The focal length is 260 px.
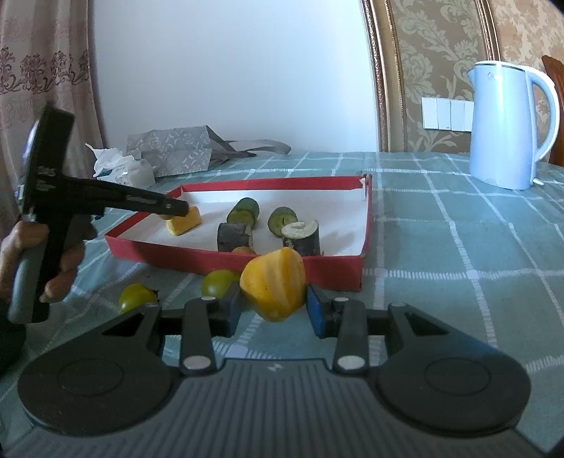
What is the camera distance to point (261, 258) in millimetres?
130

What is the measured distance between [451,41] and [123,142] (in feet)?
4.442

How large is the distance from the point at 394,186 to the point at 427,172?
0.106 meters

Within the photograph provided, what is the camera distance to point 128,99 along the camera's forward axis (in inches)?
37.87

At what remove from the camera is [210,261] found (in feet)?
0.760

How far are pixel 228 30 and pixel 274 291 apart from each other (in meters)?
0.932

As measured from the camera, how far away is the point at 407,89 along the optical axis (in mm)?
575

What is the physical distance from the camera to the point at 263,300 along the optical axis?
119 mm

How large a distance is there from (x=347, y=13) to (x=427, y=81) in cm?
32.4

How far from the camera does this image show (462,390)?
3.7 cm

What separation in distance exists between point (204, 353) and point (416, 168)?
1.707 feet

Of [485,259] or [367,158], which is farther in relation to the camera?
[367,158]

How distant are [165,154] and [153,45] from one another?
608 mm

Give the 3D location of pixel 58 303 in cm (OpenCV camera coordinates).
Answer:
(-25.2, 9.4, 22.0)

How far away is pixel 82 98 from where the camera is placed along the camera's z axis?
3.049ft

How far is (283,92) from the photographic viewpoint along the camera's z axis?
77.2 centimetres

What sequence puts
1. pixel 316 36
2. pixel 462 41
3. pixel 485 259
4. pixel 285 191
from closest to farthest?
pixel 485 259 < pixel 285 191 < pixel 462 41 < pixel 316 36

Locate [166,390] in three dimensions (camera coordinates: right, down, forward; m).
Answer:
(-0.023, 0.035, 0.044)

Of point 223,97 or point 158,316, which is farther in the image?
point 223,97

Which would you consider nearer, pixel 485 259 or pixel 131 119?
pixel 485 259

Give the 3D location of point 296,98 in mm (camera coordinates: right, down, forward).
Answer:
(71, -398, 769)

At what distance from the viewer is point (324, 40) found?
0.654 m

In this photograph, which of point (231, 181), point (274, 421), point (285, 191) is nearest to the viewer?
point (274, 421)
